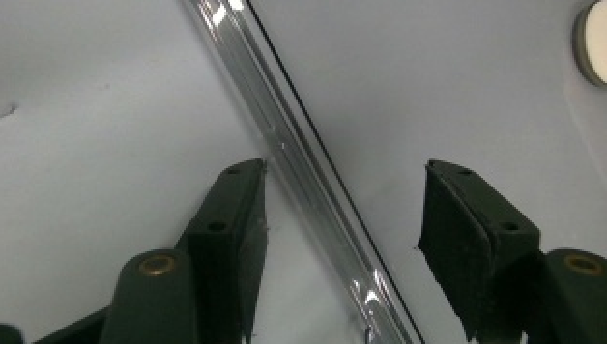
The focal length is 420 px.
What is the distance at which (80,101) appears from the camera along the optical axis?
92 mm

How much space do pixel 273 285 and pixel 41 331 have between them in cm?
5.2

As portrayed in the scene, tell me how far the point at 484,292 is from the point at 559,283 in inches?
0.50

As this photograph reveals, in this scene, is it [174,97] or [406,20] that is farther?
[406,20]

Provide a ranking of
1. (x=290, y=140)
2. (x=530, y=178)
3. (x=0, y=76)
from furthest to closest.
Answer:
(x=530, y=178)
(x=290, y=140)
(x=0, y=76)

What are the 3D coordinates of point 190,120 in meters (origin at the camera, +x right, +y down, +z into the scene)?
(-0.027, -0.012, 0.102)

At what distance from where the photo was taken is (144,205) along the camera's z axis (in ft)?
0.318

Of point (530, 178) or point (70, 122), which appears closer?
point (70, 122)

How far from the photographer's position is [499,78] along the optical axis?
0.148 meters

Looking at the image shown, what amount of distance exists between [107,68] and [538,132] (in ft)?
0.481

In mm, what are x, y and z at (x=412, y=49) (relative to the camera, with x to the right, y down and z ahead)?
(34, -39, 131)

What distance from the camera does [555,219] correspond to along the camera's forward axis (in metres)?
0.160

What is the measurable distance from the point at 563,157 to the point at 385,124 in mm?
86

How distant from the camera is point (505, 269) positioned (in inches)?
2.71

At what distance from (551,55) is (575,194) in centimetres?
5.6

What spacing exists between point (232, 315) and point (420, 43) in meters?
0.103

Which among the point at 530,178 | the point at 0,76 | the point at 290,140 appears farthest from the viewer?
the point at 530,178

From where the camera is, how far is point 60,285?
0.294 ft

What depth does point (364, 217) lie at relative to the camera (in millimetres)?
122

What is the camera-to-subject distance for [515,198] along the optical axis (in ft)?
0.493

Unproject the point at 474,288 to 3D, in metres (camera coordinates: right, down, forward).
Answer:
(0.030, 0.021, 0.074)

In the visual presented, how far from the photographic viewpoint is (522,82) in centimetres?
15.3

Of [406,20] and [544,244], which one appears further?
[544,244]
